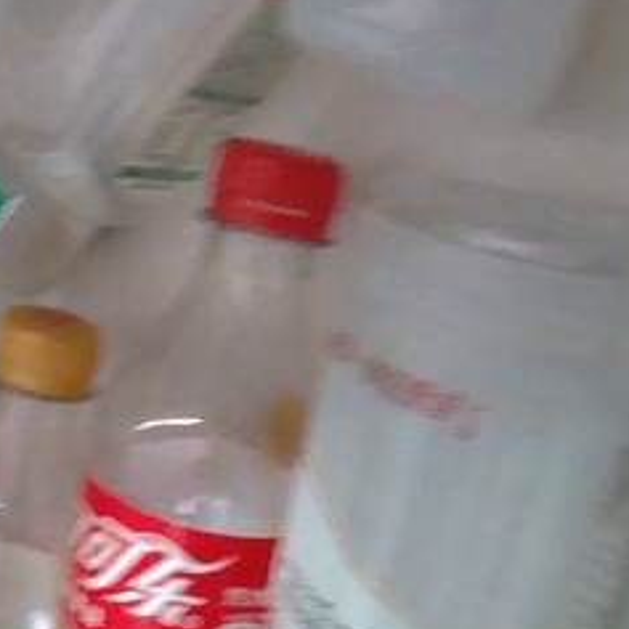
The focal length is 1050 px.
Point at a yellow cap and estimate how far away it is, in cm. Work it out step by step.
Position in the image: (43, 346)
Opposite edges: (38, 396), (55, 308)
Size in the image = sqrt((55 - 38)^2 + (396 - 308)^2) = 90 px
Actual size ≈ 2.5 cm
Distance from the camera = focal length * actual size / size in the image = 1050 * 2.5 / 90 = 29.2 cm
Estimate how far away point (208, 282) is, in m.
0.244
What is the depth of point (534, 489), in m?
0.177
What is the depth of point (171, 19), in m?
0.227
